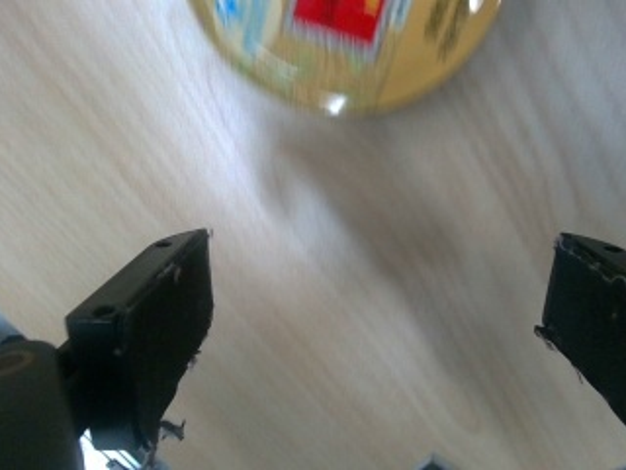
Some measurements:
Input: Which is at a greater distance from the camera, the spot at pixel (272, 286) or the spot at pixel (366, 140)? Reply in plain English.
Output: Of the pair the spot at pixel (272, 286) and the spot at pixel (366, 140), the one farther out is the spot at pixel (272, 286).
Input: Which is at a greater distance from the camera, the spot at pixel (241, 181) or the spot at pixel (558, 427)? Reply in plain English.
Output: Of the pair the spot at pixel (241, 181) and the spot at pixel (558, 427), the one farther out is the spot at pixel (558, 427).
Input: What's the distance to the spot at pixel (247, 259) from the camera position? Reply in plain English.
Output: Seen from the camera, the spot at pixel (247, 259) lies at a depth of 13.7 cm.
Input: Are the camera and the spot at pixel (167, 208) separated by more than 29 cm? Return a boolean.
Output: False
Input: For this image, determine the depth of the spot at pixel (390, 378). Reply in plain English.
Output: From the lens, the spot at pixel (390, 378) is about 14.9 cm away.
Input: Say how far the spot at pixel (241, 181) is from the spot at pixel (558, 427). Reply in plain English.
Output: Between the spot at pixel (241, 181) and the spot at pixel (558, 427), the distance is 14.1 cm.
